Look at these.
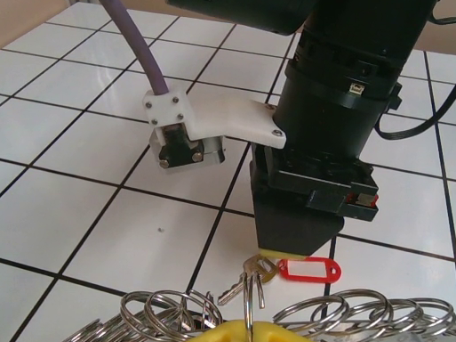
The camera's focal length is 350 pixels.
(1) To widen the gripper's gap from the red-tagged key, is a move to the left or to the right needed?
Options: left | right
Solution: left
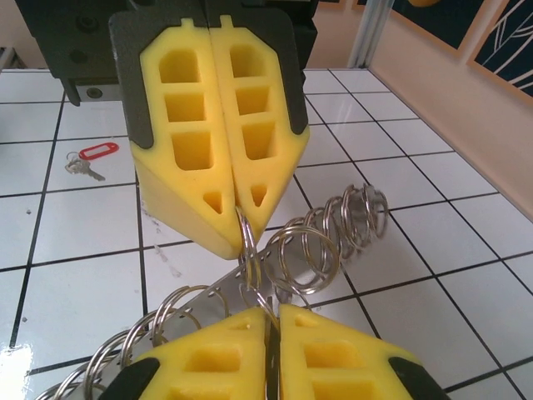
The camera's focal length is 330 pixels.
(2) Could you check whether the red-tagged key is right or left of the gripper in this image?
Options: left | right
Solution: left
